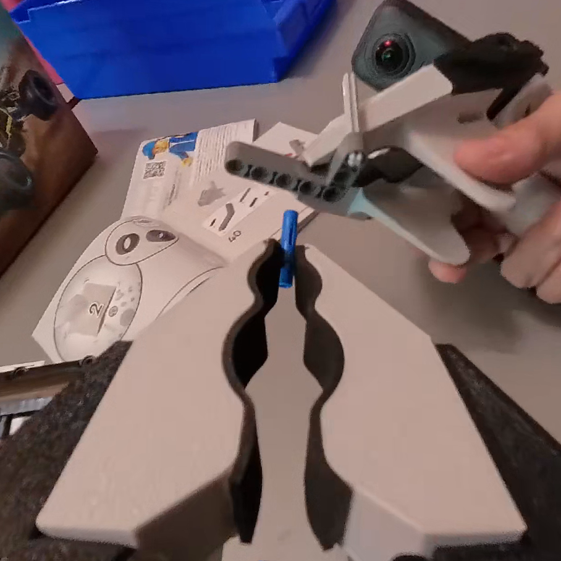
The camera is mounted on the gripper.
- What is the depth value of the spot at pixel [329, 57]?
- 0.492 m
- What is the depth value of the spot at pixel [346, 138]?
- 0.156 m
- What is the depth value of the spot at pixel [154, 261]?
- 0.317 m
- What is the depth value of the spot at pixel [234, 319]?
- 0.102 m
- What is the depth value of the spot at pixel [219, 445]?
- 0.075 m
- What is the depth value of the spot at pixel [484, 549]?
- 0.061 m
